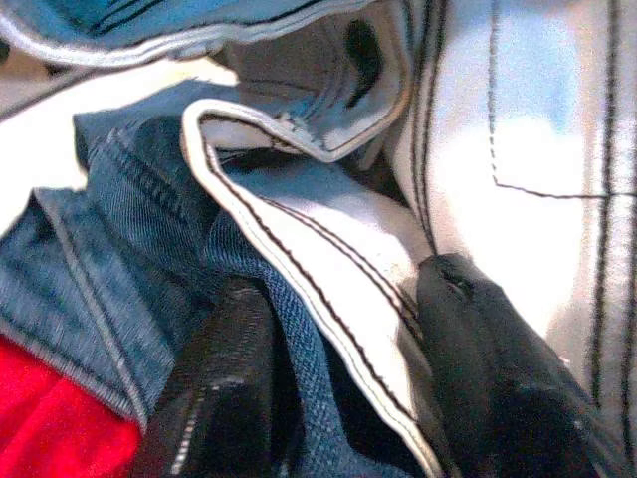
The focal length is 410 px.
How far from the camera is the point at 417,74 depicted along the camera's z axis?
10.5 centimetres

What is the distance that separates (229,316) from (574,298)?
6.8 cm

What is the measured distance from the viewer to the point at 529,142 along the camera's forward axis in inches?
3.59

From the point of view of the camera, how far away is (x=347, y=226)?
0.11 m

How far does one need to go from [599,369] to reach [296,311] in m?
0.06

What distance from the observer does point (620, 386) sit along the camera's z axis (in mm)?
73

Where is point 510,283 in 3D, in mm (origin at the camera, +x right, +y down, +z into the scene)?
(43, 10, 91)

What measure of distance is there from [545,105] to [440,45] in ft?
0.10

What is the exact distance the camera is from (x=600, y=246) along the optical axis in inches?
3.01

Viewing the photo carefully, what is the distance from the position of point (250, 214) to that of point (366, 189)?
5.2 cm

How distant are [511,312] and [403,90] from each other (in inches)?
2.64

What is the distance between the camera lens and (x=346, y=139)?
0.381 ft

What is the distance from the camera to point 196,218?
3.67 inches

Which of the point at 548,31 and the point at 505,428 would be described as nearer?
the point at 505,428

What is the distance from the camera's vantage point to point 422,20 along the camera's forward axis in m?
0.10

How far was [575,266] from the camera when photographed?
0.08m

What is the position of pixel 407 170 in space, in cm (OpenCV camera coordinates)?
(2.4, -1.9, 11.3)

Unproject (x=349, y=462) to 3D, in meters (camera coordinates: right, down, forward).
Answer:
(0.005, 0.038, 0.067)

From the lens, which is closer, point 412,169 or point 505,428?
point 505,428

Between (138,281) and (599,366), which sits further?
(138,281)

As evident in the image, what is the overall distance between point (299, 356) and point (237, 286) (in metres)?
0.02
